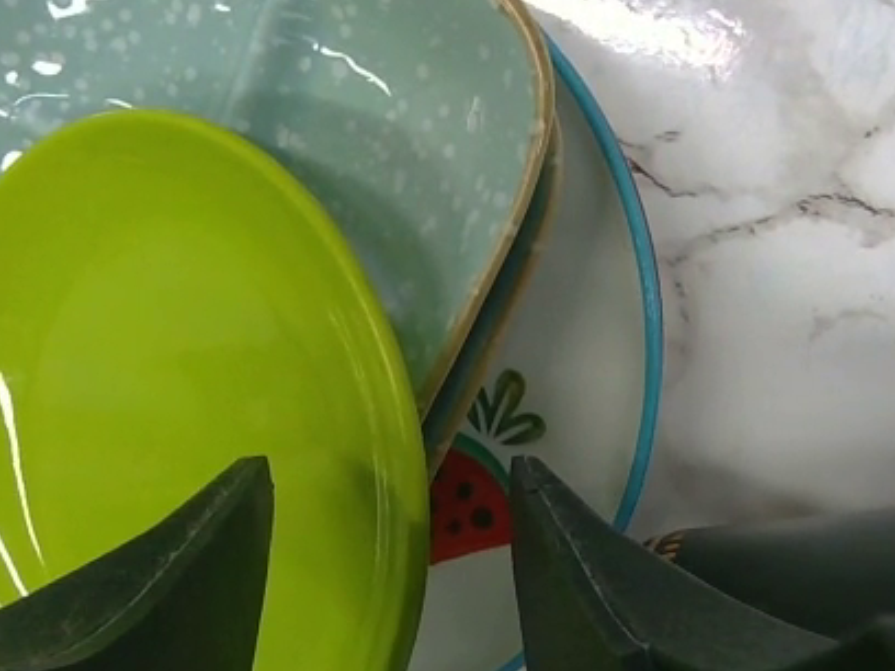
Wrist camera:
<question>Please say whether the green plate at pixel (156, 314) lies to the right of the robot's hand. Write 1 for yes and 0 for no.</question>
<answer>0</answer>
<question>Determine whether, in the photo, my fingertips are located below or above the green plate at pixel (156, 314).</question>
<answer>In the photo, the fingertips are below the green plate at pixel (156, 314).</answer>
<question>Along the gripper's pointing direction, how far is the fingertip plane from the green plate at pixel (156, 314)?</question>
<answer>It's 4.7 cm.</answer>
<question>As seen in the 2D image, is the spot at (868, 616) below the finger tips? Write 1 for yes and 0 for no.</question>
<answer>1.</answer>
